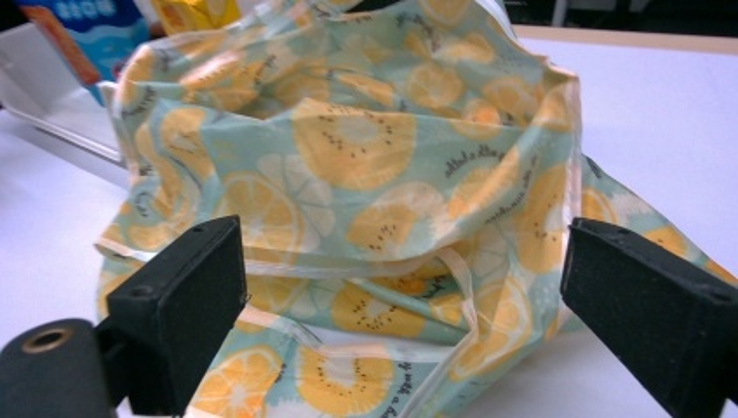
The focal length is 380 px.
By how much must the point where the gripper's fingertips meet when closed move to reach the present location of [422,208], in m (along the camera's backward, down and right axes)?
(-0.031, -0.007, 0.012)

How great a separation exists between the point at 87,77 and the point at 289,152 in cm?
38.7

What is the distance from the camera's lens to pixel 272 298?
0.189m

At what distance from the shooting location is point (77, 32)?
1.171 feet

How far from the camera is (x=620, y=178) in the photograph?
0.246 m

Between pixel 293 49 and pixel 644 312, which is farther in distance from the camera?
pixel 293 49

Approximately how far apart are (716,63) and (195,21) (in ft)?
1.440

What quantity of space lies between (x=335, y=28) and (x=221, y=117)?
6.18 inches

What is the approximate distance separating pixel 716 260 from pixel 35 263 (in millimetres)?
414

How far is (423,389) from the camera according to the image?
0.147 meters

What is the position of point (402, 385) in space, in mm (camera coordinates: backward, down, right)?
(-155, 73, 14)

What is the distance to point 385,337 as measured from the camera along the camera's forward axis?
0.567ft

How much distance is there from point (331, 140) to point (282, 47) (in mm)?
175

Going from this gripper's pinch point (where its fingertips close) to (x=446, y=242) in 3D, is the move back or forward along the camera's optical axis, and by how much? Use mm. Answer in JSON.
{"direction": "forward", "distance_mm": 28}

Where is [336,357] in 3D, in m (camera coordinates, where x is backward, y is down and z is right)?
(-0.169, 0.067, -0.014)

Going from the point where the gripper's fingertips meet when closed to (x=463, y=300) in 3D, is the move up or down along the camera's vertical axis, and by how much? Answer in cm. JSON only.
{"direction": "down", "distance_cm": 3.1}

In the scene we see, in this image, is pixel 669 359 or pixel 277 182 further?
pixel 277 182

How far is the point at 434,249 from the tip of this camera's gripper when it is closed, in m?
0.034

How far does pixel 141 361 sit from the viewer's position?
0.063 metres

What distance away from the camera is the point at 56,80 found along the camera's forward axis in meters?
0.441

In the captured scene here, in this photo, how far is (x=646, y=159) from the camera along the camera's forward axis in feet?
0.839

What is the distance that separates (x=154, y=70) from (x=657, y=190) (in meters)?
0.337

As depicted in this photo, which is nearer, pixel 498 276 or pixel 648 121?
pixel 498 276

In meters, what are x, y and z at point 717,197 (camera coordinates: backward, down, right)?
(-0.225, -0.006, 0.210)

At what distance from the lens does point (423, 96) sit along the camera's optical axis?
0.869 feet

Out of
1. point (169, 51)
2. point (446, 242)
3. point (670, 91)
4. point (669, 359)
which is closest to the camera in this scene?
point (669, 359)

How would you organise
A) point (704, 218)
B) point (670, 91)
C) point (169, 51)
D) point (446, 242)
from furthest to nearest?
point (670, 91), point (169, 51), point (704, 218), point (446, 242)
